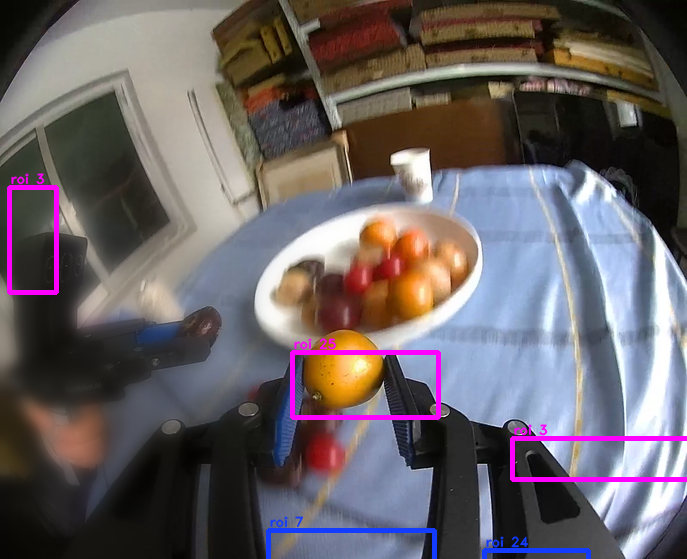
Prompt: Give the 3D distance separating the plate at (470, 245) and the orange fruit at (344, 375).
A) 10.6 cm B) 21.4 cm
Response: B) 21.4 cm

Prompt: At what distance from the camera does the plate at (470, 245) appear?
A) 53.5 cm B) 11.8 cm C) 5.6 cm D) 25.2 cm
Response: D) 25.2 cm

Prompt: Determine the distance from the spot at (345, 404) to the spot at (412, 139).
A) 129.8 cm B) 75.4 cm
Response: A) 129.8 cm

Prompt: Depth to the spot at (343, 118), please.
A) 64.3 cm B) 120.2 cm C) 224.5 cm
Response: B) 120.2 cm

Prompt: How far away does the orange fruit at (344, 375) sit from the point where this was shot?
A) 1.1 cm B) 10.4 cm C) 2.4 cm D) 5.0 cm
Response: B) 10.4 cm

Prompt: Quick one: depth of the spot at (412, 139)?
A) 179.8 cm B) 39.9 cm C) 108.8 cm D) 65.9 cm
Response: C) 108.8 cm

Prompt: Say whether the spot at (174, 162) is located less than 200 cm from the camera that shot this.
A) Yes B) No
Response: A) Yes

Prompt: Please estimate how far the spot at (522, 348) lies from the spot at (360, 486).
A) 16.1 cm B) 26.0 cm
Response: A) 16.1 cm

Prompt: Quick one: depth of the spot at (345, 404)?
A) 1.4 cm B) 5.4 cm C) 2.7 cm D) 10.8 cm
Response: D) 10.8 cm

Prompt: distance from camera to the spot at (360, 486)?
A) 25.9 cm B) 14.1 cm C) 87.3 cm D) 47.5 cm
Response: B) 14.1 cm

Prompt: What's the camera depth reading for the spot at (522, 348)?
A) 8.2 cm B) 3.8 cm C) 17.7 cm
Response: C) 17.7 cm

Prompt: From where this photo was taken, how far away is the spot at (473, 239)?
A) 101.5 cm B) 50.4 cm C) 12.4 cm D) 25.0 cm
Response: D) 25.0 cm

